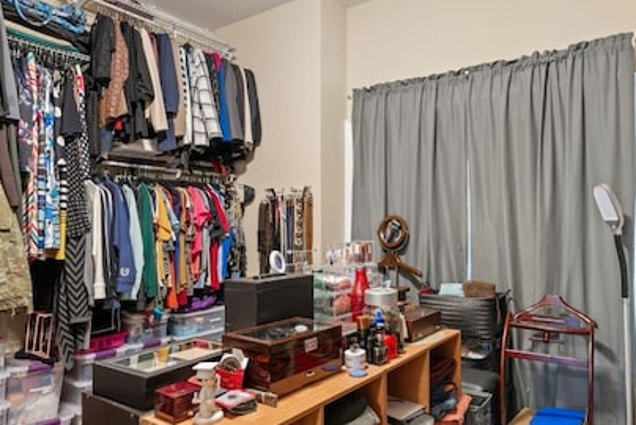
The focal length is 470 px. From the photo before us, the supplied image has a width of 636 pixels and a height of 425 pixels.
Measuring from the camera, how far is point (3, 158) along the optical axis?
2574 millimetres

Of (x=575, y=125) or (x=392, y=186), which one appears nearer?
(x=575, y=125)

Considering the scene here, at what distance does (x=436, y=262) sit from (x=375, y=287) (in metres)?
1.18

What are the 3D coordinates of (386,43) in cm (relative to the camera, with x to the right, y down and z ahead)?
(51, -119, 337)

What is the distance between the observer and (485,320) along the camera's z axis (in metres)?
2.35

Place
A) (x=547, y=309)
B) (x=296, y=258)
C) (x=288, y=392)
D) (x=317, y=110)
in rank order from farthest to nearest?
(x=317, y=110), (x=547, y=309), (x=296, y=258), (x=288, y=392)

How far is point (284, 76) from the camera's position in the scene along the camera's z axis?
11.8 feet

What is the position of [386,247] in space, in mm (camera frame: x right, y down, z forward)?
(467, 239, 3047)

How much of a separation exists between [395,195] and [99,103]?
73.8 inches

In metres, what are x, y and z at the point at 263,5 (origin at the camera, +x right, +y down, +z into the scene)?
(-0.36, -1.51, 3.66)

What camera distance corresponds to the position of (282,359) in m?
1.24

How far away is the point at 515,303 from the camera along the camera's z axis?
2.55 metres

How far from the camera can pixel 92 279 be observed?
279cm

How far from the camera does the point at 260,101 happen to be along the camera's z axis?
378cm

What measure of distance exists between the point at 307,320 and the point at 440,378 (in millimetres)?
640

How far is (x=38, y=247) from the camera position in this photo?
263 centimetres

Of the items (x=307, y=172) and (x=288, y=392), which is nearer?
(x=288, y=392)

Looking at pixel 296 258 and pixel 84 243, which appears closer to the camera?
pixel 296 258

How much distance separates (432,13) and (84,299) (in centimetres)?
274

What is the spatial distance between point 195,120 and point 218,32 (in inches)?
45.3

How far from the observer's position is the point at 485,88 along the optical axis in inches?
109

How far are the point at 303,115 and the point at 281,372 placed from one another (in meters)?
2.48

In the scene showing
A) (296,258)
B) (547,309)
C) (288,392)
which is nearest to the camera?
(288,392)
